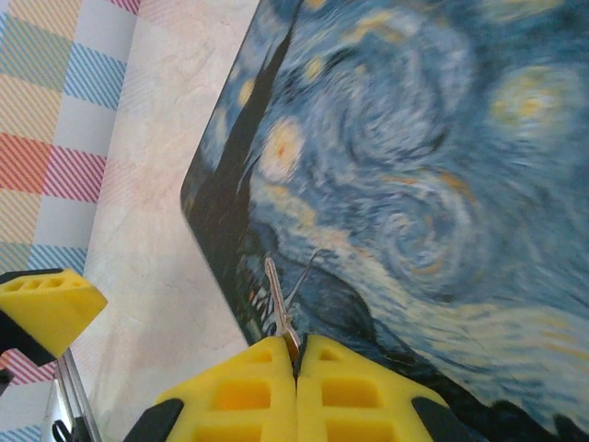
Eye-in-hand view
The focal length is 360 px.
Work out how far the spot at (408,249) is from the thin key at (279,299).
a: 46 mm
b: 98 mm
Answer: a
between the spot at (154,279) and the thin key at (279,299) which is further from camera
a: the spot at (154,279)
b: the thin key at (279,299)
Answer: a
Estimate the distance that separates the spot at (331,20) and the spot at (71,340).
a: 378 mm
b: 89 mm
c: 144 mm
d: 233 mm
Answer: d
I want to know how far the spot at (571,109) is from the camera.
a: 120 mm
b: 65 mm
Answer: b
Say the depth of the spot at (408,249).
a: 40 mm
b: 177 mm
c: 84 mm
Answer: c
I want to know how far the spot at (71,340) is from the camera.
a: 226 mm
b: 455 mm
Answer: a
